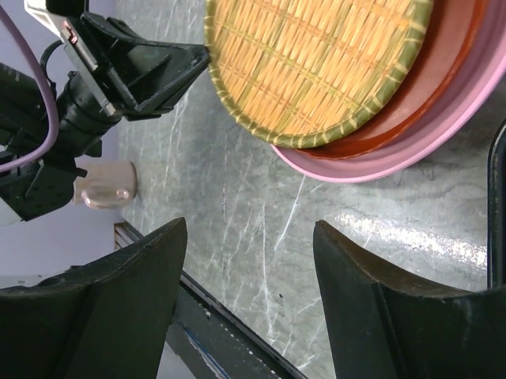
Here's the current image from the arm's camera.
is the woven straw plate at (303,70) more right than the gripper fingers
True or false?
true
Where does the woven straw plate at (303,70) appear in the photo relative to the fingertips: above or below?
above
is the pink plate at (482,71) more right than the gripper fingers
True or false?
true
